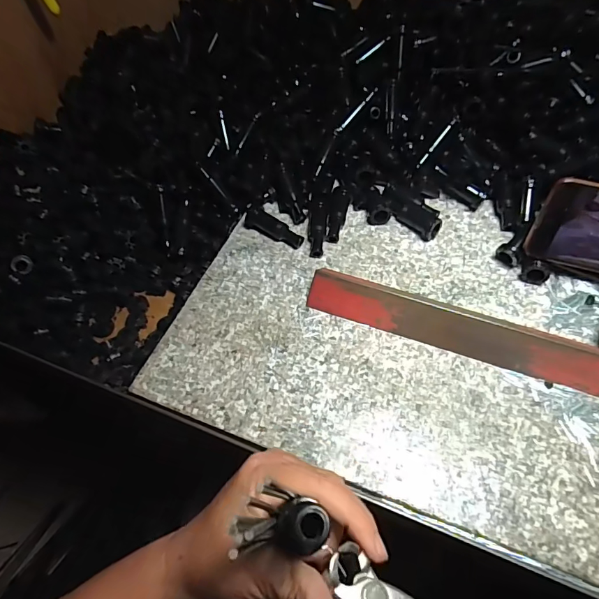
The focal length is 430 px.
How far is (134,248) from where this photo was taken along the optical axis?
458 mm

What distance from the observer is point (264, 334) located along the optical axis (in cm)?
39.5

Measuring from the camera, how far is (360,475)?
0.323 meters

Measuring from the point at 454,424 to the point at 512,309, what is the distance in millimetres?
137

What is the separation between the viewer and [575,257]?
405 millimetres

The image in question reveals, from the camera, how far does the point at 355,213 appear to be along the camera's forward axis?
485mm

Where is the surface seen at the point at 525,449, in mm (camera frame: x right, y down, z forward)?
(176, 117, 334)

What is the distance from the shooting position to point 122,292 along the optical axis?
43.9cm

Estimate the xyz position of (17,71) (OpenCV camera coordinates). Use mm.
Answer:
(-298, -241, 453)

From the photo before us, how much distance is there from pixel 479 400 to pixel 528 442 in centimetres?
4.6

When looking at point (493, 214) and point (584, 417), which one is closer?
point (584, 417)

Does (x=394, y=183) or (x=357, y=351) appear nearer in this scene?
(x=357, y=351)

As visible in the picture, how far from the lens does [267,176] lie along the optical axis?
48.1 cm

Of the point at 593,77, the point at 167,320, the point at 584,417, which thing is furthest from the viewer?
the point at 593,77

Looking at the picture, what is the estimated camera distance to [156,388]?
14.37 inches

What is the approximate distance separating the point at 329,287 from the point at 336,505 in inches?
8.64

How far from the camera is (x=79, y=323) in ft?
1.363

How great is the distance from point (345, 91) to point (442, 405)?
1.259ft

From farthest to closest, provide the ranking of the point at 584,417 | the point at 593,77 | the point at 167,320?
the point at 593,77 > the point at 167,320 > the point at 584,417

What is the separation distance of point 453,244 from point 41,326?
1.376ft

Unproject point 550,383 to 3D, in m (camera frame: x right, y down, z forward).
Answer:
(0.215, 0.072, 0.366)

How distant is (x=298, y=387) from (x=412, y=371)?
10.1cm
